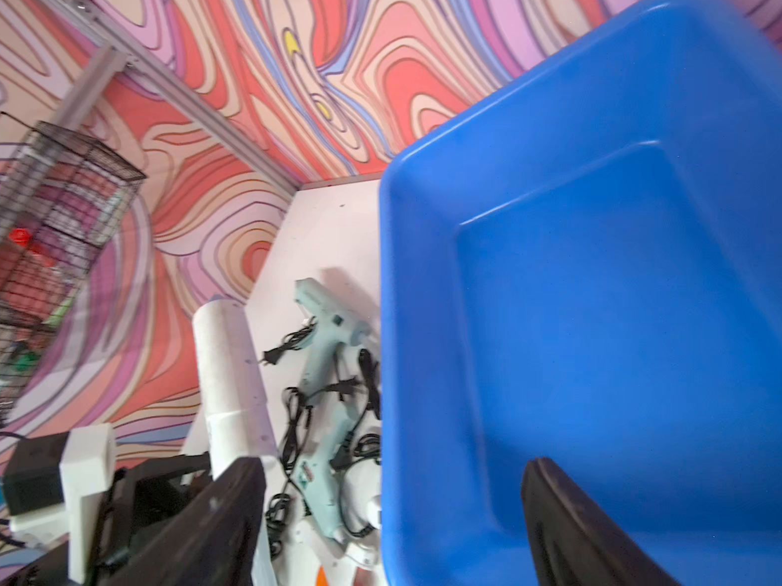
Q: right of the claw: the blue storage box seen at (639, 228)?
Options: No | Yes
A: Yes
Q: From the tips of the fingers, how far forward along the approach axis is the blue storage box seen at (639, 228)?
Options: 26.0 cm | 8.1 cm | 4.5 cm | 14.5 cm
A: 26.0 cm
